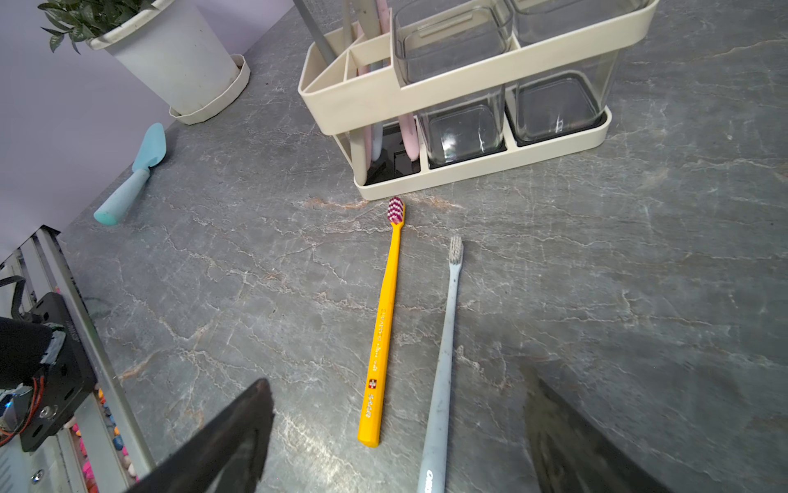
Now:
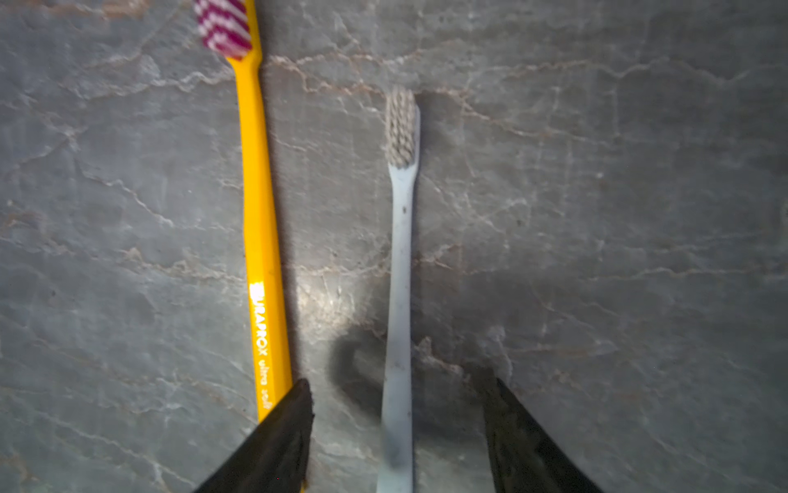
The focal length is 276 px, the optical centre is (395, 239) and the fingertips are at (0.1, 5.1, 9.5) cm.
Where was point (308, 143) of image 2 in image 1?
[415, 255]
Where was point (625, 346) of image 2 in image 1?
[564, 357]
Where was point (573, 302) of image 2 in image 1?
[534, 331]
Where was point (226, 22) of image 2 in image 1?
[397, 212]
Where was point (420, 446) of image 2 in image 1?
[453, 414]
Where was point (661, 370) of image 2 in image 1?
[585, 372]
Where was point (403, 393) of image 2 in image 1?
[447, 368]
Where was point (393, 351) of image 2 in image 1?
[443, 347]
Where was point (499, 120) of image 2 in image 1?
[496, 252]
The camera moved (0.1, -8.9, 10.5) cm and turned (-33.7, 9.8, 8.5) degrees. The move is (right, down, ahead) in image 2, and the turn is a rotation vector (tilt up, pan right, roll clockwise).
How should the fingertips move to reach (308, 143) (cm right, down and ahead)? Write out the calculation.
In image 1: (415, 255)
Lens distortion: small, but non-square pixels can throw off triangulation
Estimated depth: about 9.9 cm
Right of the camera: about -3.2 cm
Down from the camera: about -3.2 cm
From the fingertips = (right, down, depth) - fingertips = (-3.2, -3.2, 9.9) - (0.1, 5.1, 9.5) = (-3.3, -8.3, 0.4) cm
Between the fingers? no
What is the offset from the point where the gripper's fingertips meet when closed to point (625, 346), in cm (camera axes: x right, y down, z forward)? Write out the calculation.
In image 1: (564, 357)
Lens distortion: small
With the camera's turn undone = (564, 357) rotated by (33.7, -9.8, -8.5) degrees = (501, 166)
Shift in y = 166 - 346 = -180 px
Pixels from centre = 166 - 239 = -73 px
Depth = (focal length * move down - pixels from centre * move ahead) / shift = (276 * (-8.9) - (-73) * 10.5) / (-180) = (-2456.4 - (-766.5)) / (-180) = -1689.9 / (-180) = 9.4 cm
Right of the camera: about 7.8 cm
Down from the camera: about 3.4 cm
From the fingertips = (right, down, depth) - fingertips = (7.8, 3.4, 9.4) - (0.1, 5.1, 9.5) = (7.7, -1.7, -0.1) cm
Between the fingers? no
